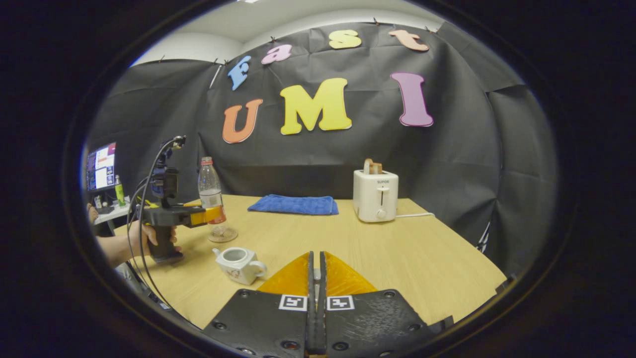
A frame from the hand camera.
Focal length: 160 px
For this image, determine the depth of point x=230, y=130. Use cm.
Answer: 83.6 cm
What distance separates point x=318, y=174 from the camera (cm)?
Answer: 70.8 cm
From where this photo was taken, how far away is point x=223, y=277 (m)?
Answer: 0.203 m
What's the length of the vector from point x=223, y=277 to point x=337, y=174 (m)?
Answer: 0.598 m
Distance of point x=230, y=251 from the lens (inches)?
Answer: 8.5 in
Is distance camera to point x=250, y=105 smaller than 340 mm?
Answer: no
